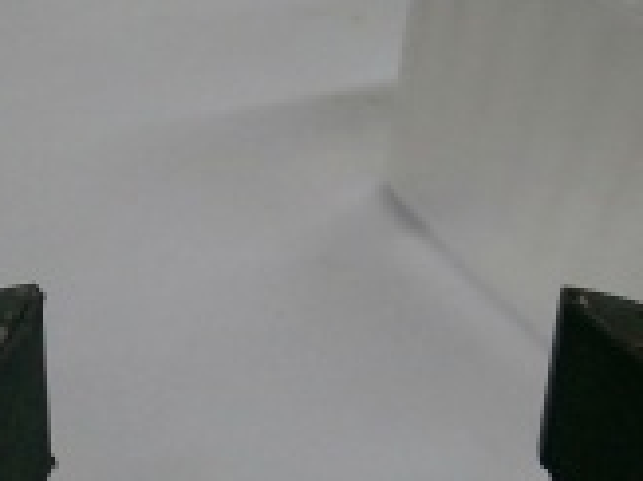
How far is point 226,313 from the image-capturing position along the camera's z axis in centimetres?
22.9

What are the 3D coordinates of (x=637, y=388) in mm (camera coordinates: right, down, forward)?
(31, 15, 87)

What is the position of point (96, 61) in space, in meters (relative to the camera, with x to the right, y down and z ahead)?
(-0.086, -0.068, 0.322)

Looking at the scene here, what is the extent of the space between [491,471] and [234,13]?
240mm

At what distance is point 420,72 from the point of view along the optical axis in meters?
0.25

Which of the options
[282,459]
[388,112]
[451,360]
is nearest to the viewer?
[282,459]

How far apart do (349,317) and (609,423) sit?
0.15 m

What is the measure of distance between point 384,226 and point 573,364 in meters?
0.17

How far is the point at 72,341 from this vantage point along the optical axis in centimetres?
21.1

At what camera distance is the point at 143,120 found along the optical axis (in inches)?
11.70

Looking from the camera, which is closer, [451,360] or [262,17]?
[451,360]

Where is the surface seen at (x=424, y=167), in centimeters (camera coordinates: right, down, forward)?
(3.0, -2.1, 26.4)

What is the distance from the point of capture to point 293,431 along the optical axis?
0.20m

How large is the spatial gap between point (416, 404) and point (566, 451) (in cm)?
11.8

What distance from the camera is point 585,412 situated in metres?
0.10

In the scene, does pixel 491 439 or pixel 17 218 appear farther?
pixel 17 218

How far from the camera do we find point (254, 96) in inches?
12.71

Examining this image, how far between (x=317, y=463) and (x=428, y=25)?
123 millimetres

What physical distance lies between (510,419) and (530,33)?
94mm

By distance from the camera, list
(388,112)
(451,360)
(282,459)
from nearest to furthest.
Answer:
(282,459), (451,360), (388,112)

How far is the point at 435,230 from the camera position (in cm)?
26.9

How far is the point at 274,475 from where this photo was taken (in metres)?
0.19
